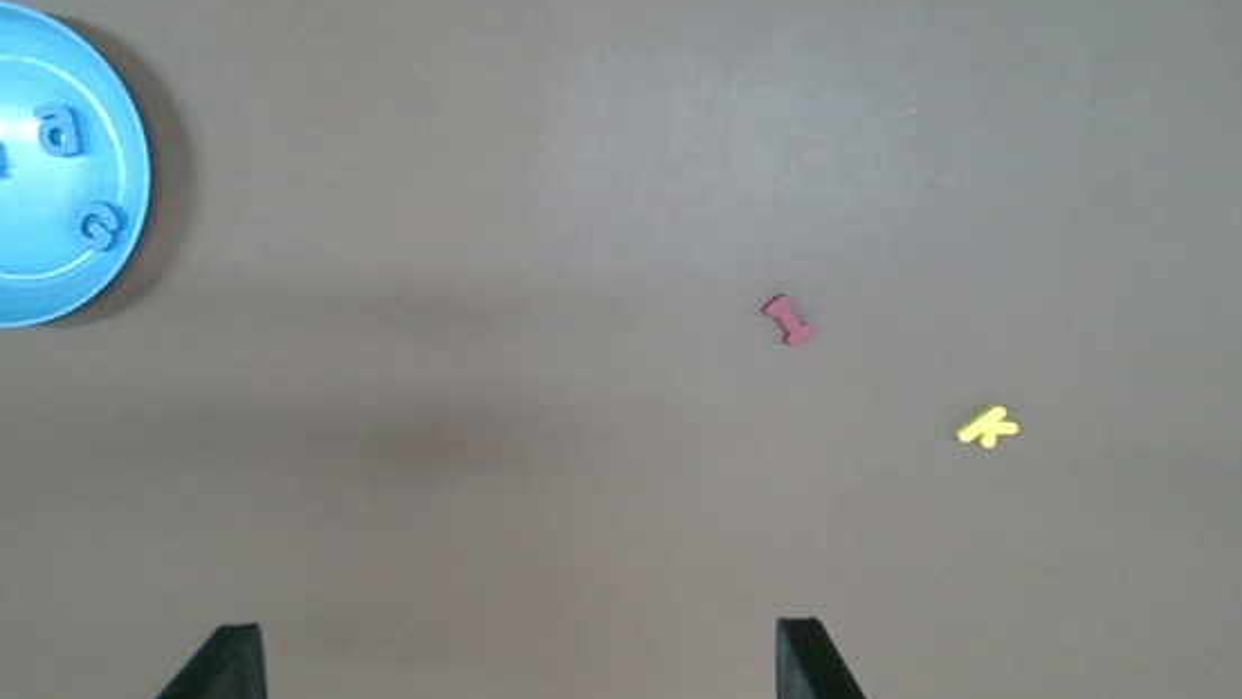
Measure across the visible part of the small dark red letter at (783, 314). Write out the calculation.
Actual size ≈ 3.6 cm
Endpoints: (770, 297), (804, 342)
Apparent size = sqrt((804 - 770)^2 + (342 - 297)^2) = 56 px
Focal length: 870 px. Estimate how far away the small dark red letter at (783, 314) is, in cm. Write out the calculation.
Distance from the camera = focal length * actual size / apparent size = 870 * 3.6 / 56 = 55.9 cm
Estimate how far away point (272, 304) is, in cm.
56.1
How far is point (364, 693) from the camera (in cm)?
60.1
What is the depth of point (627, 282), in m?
0.554
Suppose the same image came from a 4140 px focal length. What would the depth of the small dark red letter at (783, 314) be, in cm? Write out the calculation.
Distance from the camera = focal length * actual size / apparent size = 4140 * 3.6 / 56 = 266.1 cm
